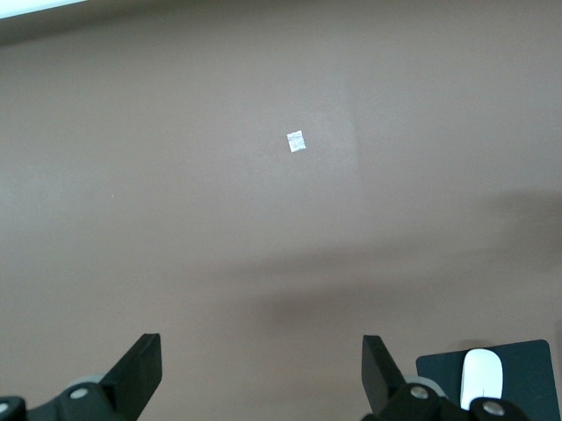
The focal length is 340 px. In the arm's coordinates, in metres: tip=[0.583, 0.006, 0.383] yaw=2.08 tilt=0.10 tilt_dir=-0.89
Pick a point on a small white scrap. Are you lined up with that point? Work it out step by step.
Small white scrap: at (295, 138)
Where the gripper would land: (301, 227)
Error right in the picture ≈ -0.008 m
Error up in the picture ≈ 0.142 m
Picture right, in the arm's axes = (cos(yaw), sin(yaw)) = (cos(2.08), sin(2.08)) = (-0.487, 0.873)
Picture up, in the arm's axes = (-sin(yaw), cos(yaw)) = (-0.873, -0.487)
Move = error right × picture right + error up × picture up = -0.008 × (-0.487, 0.873) + 0.142 × (-0.873, -0.487) = (-0.120, -0.076) m
Goal = tip + move = (0.583, 0.006) + (-0.120, -0.076) = (0.463, -0.070) m
Length of the move = √((-0.120)² + (-0.076)²) = 0.142 m
Lined up (within 0.02 m)? 0.142 ≥ 0.02, so no
